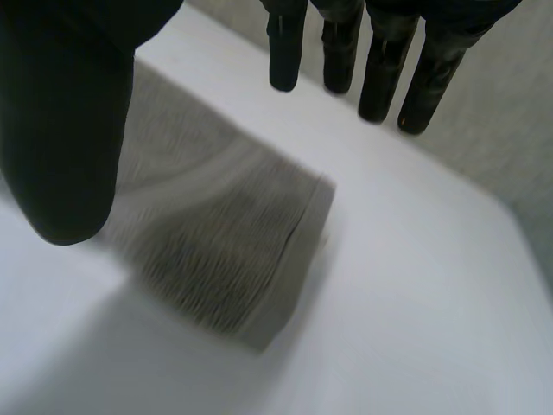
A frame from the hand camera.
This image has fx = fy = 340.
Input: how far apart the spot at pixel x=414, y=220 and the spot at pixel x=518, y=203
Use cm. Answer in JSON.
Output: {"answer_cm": 31.7}
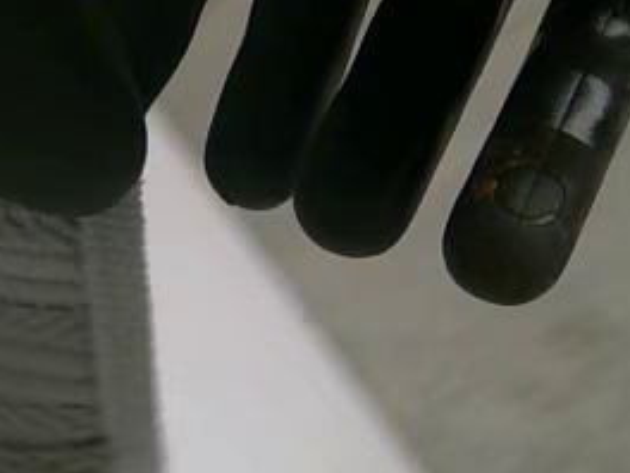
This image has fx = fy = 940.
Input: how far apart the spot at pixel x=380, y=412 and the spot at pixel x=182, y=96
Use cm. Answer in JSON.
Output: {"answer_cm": 28.4}
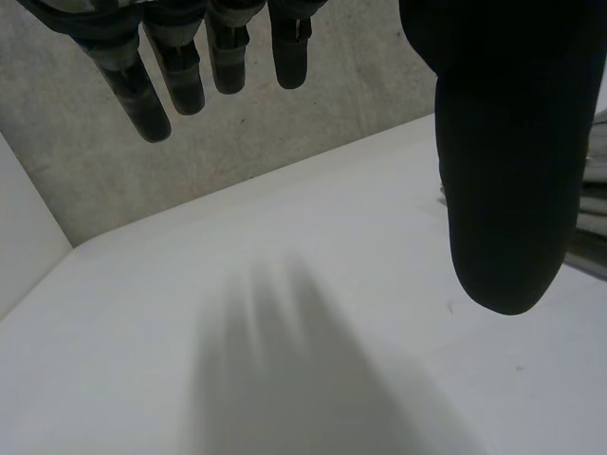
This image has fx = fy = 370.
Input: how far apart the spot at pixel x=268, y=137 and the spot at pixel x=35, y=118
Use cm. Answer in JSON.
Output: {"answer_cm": 37.1}
